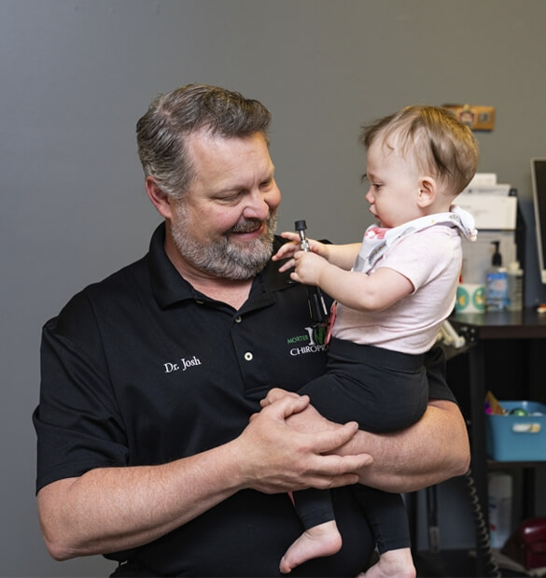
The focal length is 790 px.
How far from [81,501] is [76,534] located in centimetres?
6

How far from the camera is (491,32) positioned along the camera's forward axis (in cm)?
307

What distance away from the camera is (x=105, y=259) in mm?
2758

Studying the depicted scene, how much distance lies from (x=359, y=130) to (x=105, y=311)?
1.61 meters

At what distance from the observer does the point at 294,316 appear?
170 centimetres

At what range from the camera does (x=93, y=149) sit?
2734 mm

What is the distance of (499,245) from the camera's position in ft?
9.91

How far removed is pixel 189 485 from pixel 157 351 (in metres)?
0.32

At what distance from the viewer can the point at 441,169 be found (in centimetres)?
143

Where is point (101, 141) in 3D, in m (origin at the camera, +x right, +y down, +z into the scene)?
(-0.60, -0.51, 2.74)

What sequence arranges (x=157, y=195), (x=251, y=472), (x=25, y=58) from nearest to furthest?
(x=251, y=472)
(x=157, y=195)
(x=25, y=58)

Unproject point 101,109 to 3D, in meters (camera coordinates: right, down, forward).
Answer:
(-0.60, -0.62, 2.73)

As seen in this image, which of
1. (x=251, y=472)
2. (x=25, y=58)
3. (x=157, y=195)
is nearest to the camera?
(x=251, y=472)

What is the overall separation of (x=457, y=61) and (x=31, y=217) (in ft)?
5.61

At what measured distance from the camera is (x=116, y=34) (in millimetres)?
2740

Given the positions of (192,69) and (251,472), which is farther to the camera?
(192,69)

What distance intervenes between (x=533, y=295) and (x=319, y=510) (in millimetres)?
1951

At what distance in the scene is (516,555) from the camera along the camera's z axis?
2.95 metres

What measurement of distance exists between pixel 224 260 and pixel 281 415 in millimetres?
396

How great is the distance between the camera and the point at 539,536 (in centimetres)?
288

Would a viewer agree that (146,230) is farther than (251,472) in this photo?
Yes

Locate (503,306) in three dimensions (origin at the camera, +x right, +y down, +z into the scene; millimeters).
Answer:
(870, 67, 2969)

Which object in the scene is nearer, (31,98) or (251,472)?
(251,472)
